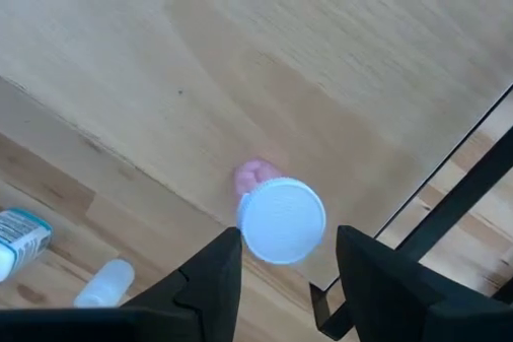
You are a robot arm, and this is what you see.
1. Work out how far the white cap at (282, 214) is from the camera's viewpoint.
roughly 10.0 centimetres
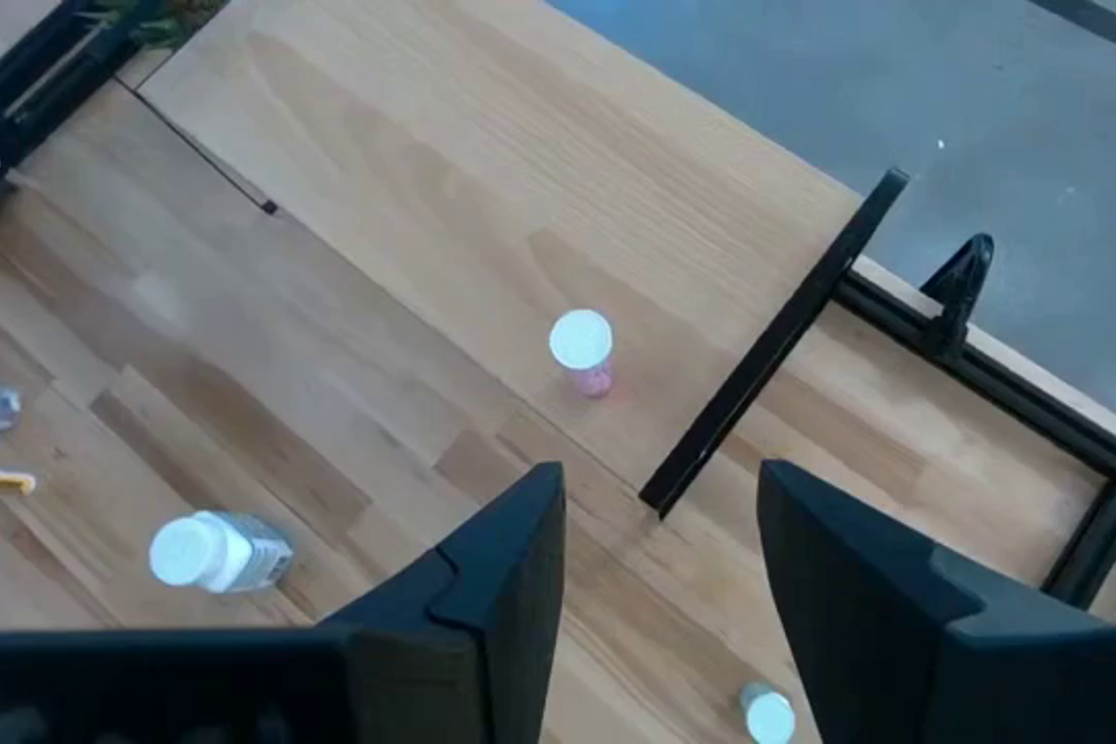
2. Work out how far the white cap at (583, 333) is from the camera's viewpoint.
roughly 28.3 centimetres
